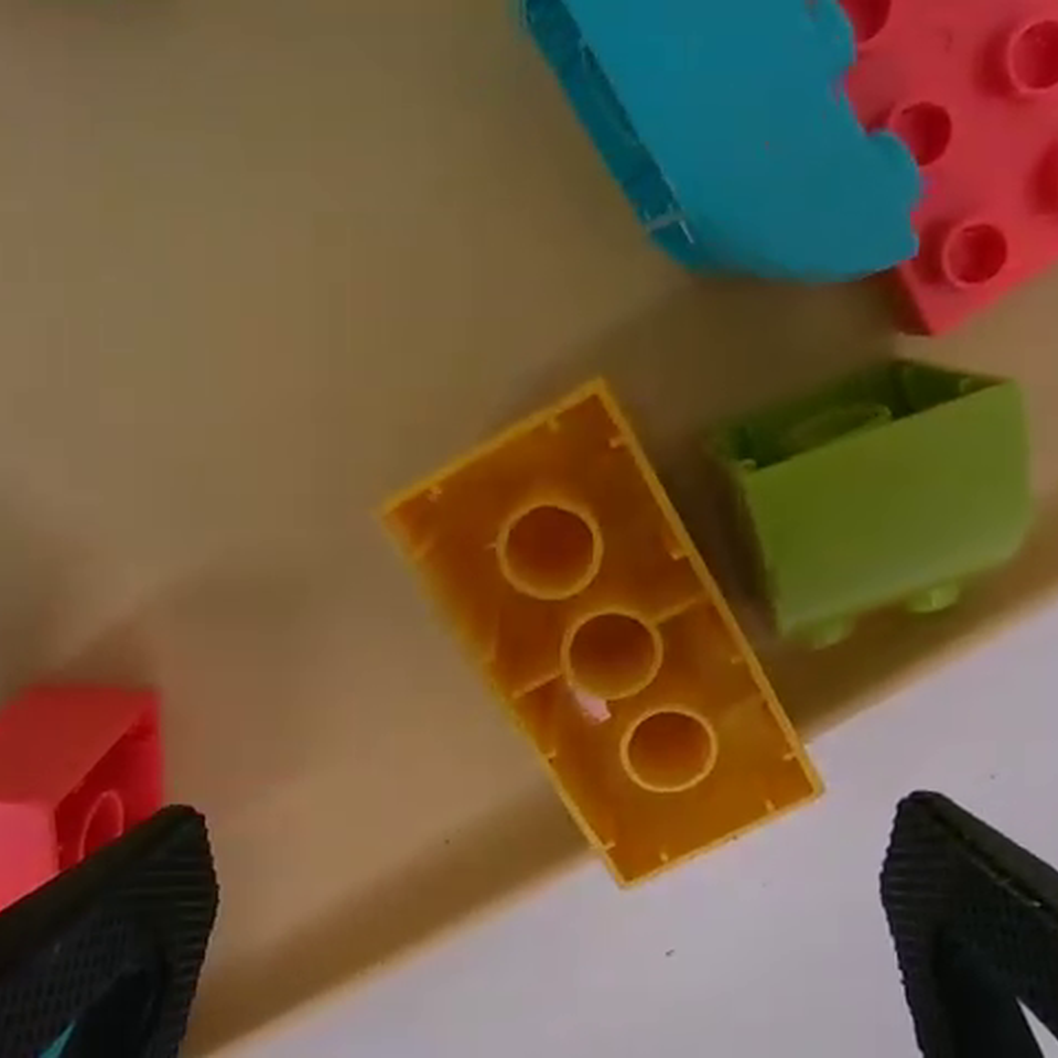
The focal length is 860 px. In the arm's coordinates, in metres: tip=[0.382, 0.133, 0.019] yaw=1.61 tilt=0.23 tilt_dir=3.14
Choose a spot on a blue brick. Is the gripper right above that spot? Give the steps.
Blue brick: pixel (743, 133)
Going straight down, the gripper lands at: (543, 760)
Error right in the image ≈ 0.021 m
Error up in the image ≈ 0.075 m
Image right, in the arm's axes = (cos(yaw), sin(yaw)) = (cos(1.61), sin(1.61)) = (-0.039, 0.999)
Image up, in the arm's axes = (-sin(yaw), cos(yaw)) = (-0.999, -0.039)
Move = error right × image right + error up × image up = 0.021 × (-0.039, 0.999) + 0.075 × (-0.999, -0.039) = (-0.076, 0.018) m
Target = tip + move = (0.382, 0.133) + (-0.076, 0.018) = (0.306, 0.151) m
Distance to move = √((-0.076)² + 0.018²) = 0.078 m
Lined up (within 0.02 m)? 0.078 ≥ 0.02, so no
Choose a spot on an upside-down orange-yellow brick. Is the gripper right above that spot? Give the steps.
Upside-down orange-yellow brick: pixel (605, 640)
Going straight down, the gripper lands at: (543, 760)
Error right in the image ≈ 0.008 m
Error up in the image ≈ 0.015 m
Image right, in the arm's axes = (cos(yaw), sin(yaw)) = (cos(1.61), sin(1.61)) = (-0.039, 0.999)
Image up, in the arm's axes = (-sin(yaw), cos(yaw)) = (-0.999, -0.039)
Move = error right × image right + error up × image up = 0.008 × (-0.039, 0.999) + 0.015 × (-0.999, -0.039) = (-0.015, 0.007) m
Target = tip + move = (0.382, 0.133) + (-0.015, 0.007) = (0.367, 0.140) m
Distance to move = √((-0.015)² + 0.007²) = 0.017 m
Lined up (within 0.02 m)? 0.017 < 0.02, so yes
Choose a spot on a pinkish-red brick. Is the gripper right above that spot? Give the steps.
Pinkish-red brick: pixel (34, 796)
Going straight down, the gripper lands at: (543, 760)
Error right in the image ≈ -0.066 m
Error up in the image ≈ -0.001 m
Image right, in the arm's axes = (cos(yaw), sin(yaw)) = (cos(1.61), sin(1.61)) = (-0.039, 0.999)
Image up, in the arm's axes = (-sin(yaw), cos(yaw)) = (-0.999, -0.039)
Move = error right × image right + error up × image up = -0.066 × (-0.039, 0.999) + (-0.001) × (-0.999, -0.039) = (0.004, -0.066) m
Target = tip + move = (0.382, 0.133) + (0.004, -0.066) = (0.386, 0.067) m
Distance to move = √(0.004² + (-0.066)²) = 0.066 m
Lined up (within 0.02 m)? 0.066 ≥ 0.02, so no
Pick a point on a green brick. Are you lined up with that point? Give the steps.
Green brick: pixel (887, 497)
Going straight down, the gripper lands at: (543, 760)
Error right in the image ≈ 0.039 m
Error up in the image ≈ 0.036 m
Image right, in the arm's axes = (cos(yaw), sin(yaw)) = (cos(1.61), sin(1.61)) = (-0.039, 0.999)
Image up, in the arm's axes = (-sin(yaw), cos(yaw)) = (-0.999, -0.039)
Move = error right × image right + error up × image up = 0.039 × (-0.039, 0.999) + 0.036 × (-0.999, -0.039) = (-0.037, 0.038) m
Target = tip + move = (0.382, 0.133) + (-0.037, 0.038) = (0.345, 0.171) m
Distance to move = √((-0.037)² + 0.038²) = 0.053 m
Lined up (within 0.02 m)? 0.053 ≥ 0.02, so no
